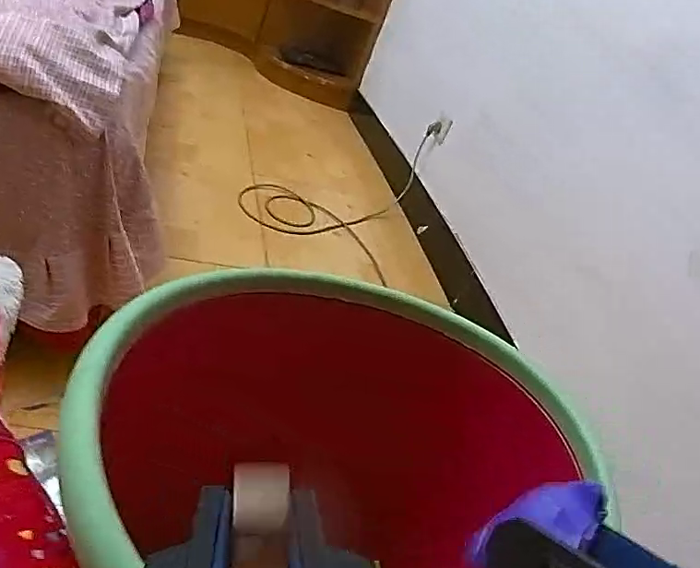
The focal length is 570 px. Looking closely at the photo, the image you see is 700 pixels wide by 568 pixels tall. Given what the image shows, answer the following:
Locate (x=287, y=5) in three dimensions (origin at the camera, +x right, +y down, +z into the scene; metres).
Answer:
(-0.249, -1.322, 2.436)

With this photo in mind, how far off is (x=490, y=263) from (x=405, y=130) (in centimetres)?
72.6

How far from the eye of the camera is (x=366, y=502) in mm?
361

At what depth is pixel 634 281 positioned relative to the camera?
94.3 cm

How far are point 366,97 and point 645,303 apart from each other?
1633 millimetres

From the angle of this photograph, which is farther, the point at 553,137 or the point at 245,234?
the point at 245,234

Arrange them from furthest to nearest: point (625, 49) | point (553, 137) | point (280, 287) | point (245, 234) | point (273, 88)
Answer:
1. point (273, 88)
2. point (245, 234)
3. point (553, 137)
4. point (625, 49)
5. point (280, 287)

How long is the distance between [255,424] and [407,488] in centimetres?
10.9

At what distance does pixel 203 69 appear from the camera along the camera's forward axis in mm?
2344

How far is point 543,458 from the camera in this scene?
0.914 ft

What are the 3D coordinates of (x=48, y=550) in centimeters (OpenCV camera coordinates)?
(-9.6, 8.5, 14.9)

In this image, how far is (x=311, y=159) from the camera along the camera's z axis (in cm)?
190.8

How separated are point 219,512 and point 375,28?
242.0 centimetres

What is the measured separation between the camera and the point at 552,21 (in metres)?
1.23

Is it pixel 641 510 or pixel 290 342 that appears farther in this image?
pixel 641 510

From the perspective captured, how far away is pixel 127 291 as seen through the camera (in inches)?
30.30

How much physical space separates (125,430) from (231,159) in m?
1.59

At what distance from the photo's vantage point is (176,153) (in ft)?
5.32

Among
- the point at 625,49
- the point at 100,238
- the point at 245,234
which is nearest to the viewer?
the point at 100,238

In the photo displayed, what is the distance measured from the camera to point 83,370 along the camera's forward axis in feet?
0.63

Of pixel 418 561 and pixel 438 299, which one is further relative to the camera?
pixel 438 299

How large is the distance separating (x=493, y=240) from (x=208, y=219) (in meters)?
0.71

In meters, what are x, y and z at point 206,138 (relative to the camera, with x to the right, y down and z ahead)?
(-0.455, -0.483, 1.773)
